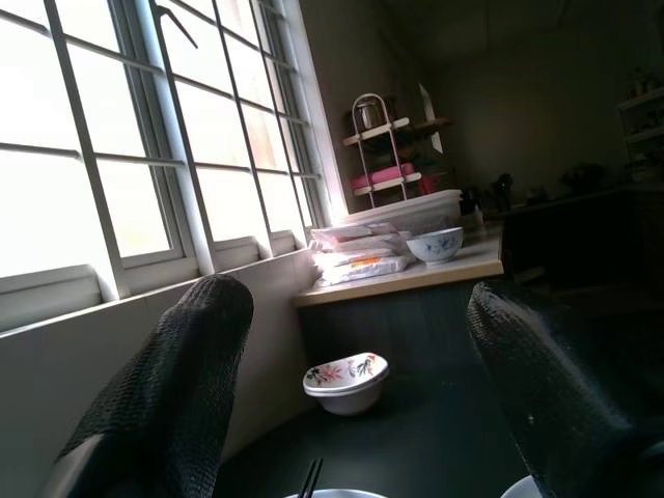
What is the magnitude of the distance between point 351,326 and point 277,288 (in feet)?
0.525

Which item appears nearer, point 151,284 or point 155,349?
point 155,349

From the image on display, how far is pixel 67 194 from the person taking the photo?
1.804 ft

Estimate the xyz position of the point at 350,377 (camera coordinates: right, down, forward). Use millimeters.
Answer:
(24, 212, 700)

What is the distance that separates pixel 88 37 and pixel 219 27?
0.347 meters

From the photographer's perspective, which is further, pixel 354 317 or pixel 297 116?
pixel 297 116

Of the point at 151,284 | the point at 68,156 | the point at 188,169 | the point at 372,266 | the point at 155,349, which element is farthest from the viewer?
the point at 372,266

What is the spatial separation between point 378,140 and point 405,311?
0.682m

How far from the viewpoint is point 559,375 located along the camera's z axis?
6.4 centimetres

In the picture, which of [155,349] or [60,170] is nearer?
[155,349]

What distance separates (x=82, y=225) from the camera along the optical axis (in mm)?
549

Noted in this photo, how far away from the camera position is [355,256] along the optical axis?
886 millimetres

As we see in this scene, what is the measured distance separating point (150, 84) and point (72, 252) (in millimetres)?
348

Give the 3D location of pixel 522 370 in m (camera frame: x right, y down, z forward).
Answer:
(0.034, 0.022, 0.076)

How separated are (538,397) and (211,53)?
0.994 metres

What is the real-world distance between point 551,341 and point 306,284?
848mm

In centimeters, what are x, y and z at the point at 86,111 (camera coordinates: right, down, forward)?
(-35.7, -19.8, 60.2)

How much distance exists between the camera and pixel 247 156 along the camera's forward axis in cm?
93.1

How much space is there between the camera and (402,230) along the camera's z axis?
990 mm

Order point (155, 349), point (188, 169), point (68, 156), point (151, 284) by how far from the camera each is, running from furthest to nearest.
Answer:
point (188, 169) → point (151, 284) → point (68, 156) → point (155, 349)

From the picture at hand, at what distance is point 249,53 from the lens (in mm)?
1059

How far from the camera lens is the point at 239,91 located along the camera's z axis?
97.8 centimetres

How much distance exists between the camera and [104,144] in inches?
24.47
